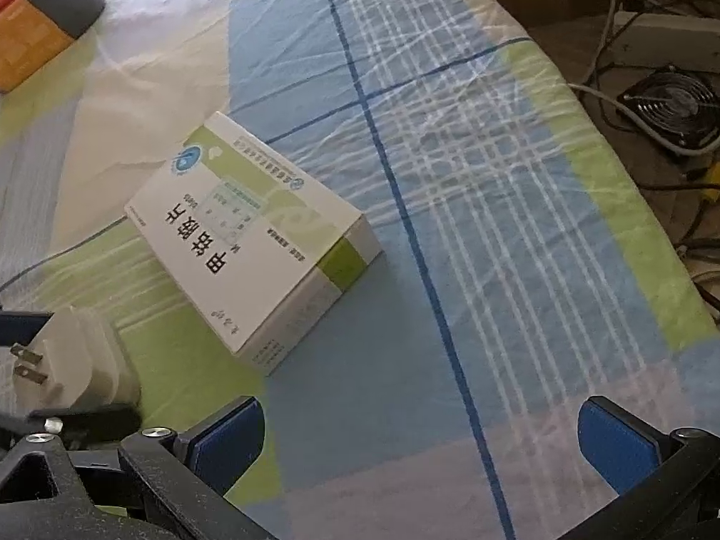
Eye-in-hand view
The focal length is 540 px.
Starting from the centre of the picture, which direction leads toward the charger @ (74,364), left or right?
Left.
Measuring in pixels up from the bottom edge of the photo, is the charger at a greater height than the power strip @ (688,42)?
No.
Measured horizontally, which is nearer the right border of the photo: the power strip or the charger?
The power strip.
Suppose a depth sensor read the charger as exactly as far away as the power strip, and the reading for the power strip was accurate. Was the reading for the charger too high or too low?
Too high.
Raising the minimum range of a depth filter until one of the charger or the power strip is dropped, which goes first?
The charger.
